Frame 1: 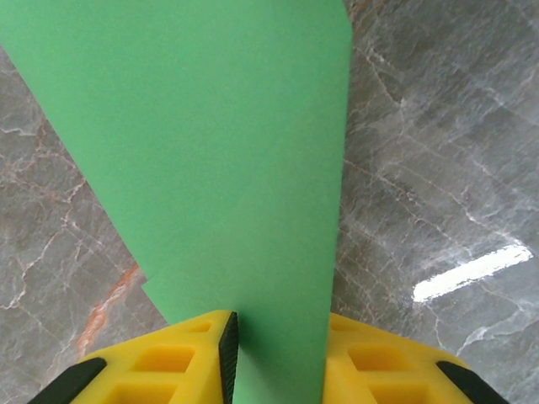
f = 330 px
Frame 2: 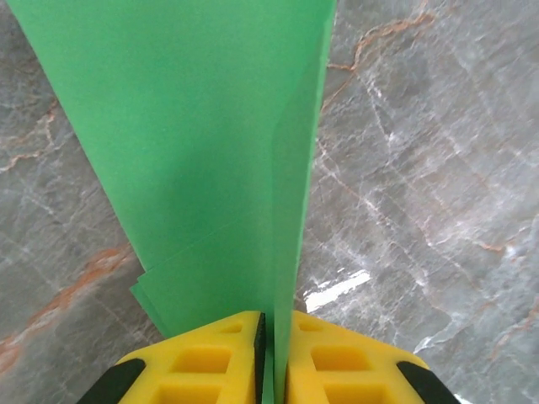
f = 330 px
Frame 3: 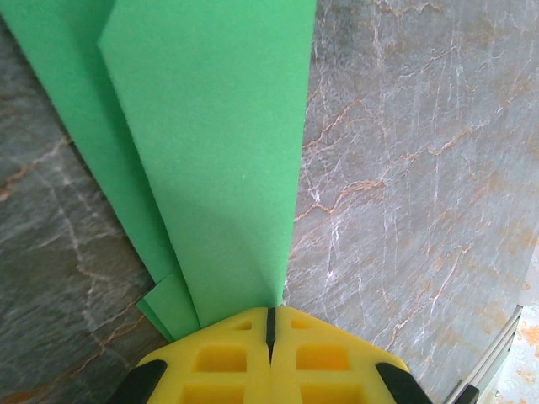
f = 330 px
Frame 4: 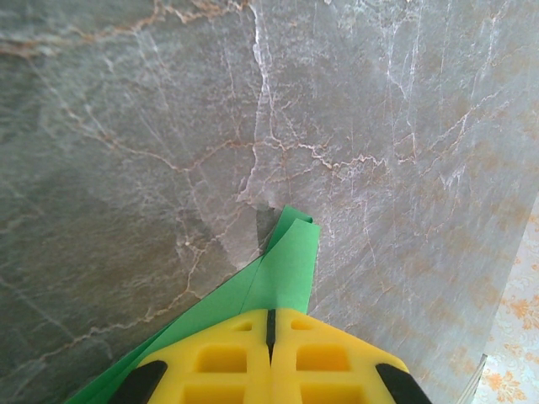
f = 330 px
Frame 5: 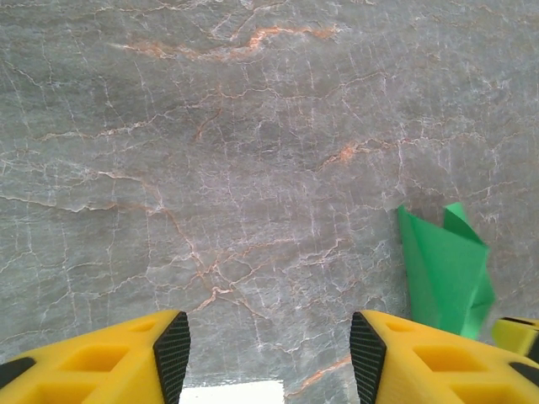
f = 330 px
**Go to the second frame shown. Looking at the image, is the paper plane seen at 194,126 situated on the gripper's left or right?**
left

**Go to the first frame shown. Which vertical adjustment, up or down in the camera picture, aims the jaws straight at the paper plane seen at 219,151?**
up

